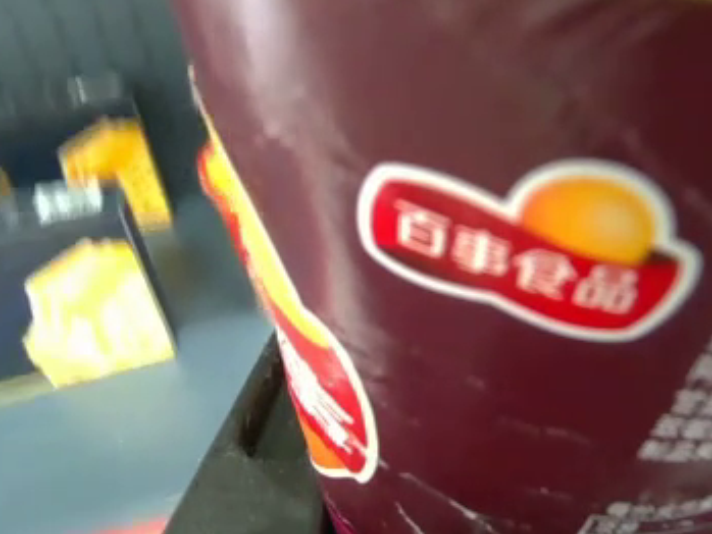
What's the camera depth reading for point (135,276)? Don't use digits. thirty-seven centimetres
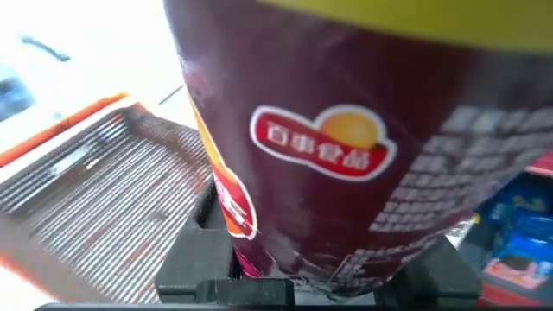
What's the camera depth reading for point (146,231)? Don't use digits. fifty-one centimetres
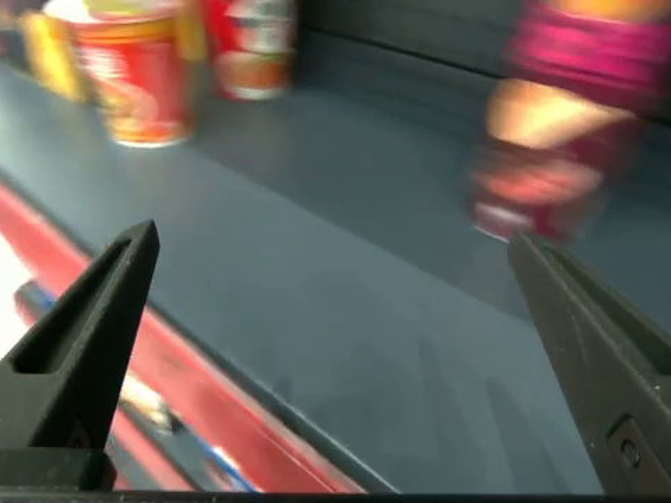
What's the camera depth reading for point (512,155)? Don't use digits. thirty centimetres
